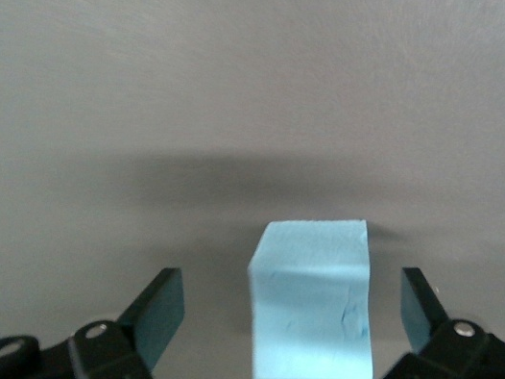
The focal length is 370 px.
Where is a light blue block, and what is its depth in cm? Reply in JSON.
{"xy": [309, 268], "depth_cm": 16.6}
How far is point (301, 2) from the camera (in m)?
0.208
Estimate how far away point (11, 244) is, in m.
0.247
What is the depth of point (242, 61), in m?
0.216
